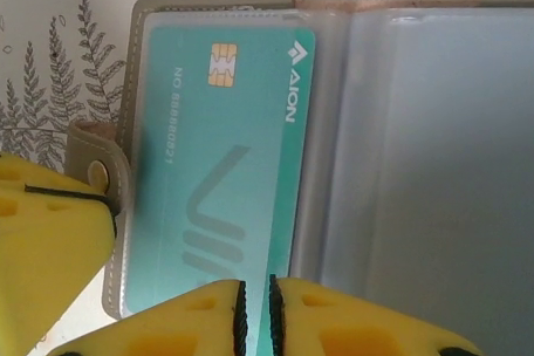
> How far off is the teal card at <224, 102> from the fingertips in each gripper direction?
left 0.8 cm, up 2.7 cm, forward 4.0 cm
